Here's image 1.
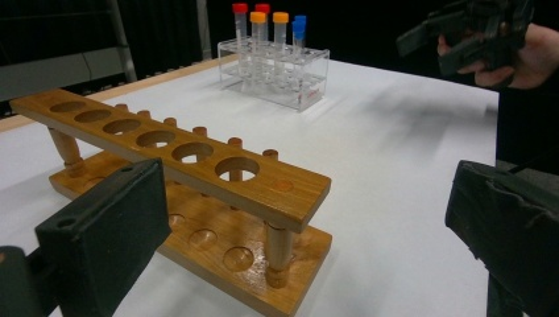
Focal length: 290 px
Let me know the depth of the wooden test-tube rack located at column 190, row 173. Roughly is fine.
about 142 millimeters
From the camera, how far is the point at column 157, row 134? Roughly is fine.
about 180 millimeters
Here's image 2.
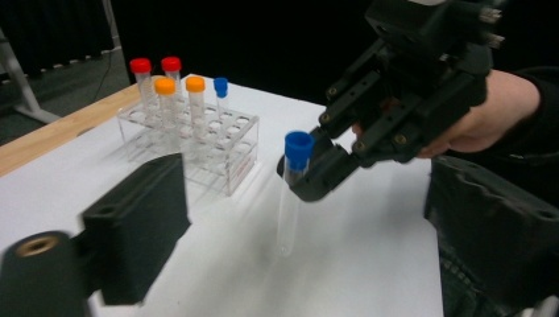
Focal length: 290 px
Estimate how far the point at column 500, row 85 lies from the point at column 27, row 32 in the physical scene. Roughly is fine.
about 2443 millimeters
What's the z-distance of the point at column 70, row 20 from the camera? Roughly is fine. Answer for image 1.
about 1697 millimeters
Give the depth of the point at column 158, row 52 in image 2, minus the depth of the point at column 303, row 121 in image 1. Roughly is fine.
912 millimeters
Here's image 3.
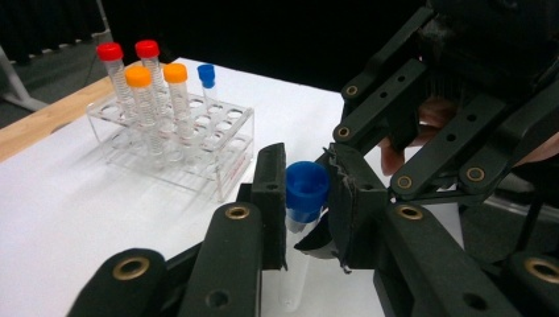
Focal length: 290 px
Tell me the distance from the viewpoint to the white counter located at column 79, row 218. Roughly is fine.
about 276 millimeters
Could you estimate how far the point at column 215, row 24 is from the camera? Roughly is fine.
about 1021 millimeters
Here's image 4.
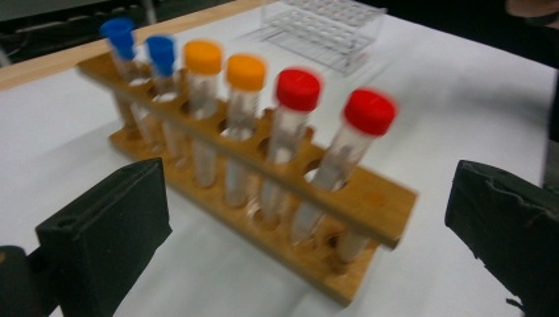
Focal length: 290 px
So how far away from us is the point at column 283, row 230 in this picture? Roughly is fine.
about 204 millimeters
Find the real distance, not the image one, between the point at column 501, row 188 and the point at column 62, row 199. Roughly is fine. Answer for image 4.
about 273 millimeters
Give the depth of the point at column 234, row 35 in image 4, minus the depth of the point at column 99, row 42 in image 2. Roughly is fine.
-1746 millimeters
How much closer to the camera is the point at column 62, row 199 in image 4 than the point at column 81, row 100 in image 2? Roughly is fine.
1483 millimeters
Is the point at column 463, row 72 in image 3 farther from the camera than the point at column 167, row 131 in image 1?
no
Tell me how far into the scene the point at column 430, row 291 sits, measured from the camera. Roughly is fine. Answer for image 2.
about 272 millimeters
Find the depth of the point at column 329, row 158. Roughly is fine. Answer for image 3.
about 99 millimeters
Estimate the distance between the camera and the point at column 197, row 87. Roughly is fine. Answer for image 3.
about 484 millimeters
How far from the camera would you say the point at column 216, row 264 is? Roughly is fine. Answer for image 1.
about 180 millimeters
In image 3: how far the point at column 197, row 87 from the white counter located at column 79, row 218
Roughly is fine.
about 279 millimeters
